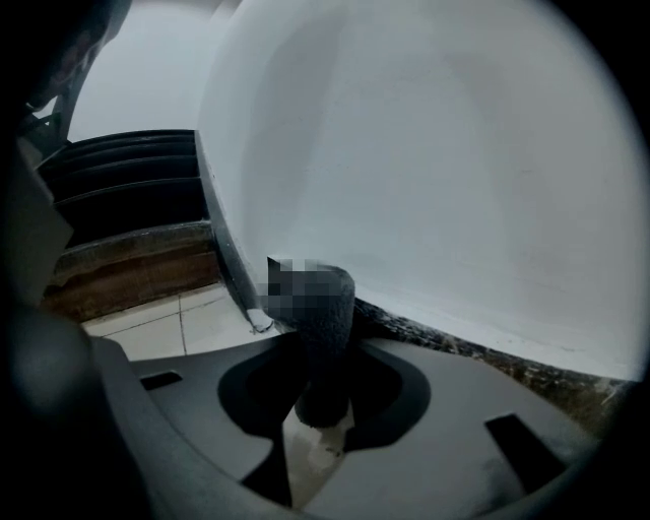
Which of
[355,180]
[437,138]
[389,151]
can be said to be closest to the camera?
[437,138]

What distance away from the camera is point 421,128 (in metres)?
0.07

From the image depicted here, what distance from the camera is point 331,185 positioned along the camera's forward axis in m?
0.12

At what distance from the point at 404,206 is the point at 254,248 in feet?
0.76

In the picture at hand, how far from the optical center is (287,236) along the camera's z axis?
17.6cm

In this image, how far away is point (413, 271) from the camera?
9.3 centimetres

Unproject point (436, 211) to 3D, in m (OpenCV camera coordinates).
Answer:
(0.066, -0.025, 0.077)

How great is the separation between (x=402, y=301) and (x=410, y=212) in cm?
6.2

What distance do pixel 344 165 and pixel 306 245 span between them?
0.09 meters

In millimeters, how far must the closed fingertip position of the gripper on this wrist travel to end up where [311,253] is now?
73

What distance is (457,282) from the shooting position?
2.97 inches

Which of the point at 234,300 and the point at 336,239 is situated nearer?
the point at 336,239

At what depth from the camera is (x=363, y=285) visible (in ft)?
0.40

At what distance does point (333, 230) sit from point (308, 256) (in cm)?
4.4

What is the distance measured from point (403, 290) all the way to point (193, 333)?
12.35 inches

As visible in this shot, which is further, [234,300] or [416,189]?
[234,300]

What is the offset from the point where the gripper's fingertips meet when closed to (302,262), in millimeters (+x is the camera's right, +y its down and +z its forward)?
(-19, -44, 59)

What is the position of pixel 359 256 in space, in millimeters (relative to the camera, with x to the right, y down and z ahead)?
(26, 2, 119)

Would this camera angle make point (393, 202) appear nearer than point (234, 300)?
Yes

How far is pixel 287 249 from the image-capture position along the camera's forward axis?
18.0cm

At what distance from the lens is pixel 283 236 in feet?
0.59

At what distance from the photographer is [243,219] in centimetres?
26.3

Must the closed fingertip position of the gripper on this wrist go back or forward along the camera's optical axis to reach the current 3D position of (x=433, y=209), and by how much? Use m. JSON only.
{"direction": "back", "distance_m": 0.028}

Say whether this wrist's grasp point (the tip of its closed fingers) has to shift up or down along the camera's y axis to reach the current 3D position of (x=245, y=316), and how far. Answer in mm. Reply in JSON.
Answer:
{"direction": "down", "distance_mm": 54}

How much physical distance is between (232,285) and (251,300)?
57 mm

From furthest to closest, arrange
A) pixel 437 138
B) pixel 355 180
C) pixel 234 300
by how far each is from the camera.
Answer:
pixel 234 300 → pixel 355 180 → pixel 437 138

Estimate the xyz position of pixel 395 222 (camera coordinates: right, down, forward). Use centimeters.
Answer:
(4.6, -2.1, 9.5)
